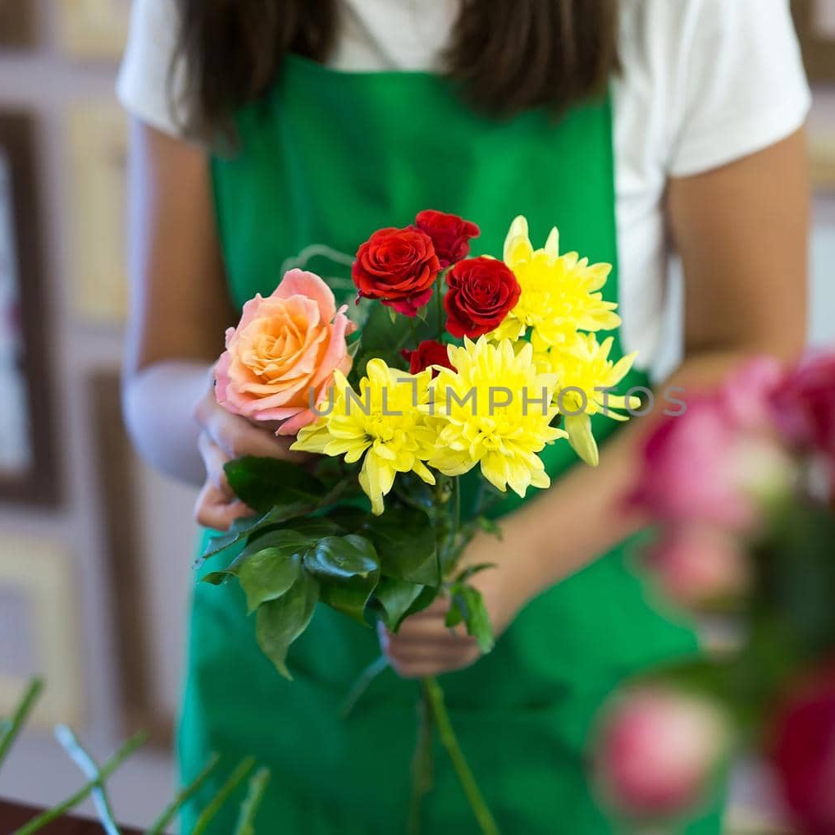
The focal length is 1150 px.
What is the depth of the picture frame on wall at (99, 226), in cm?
152.7
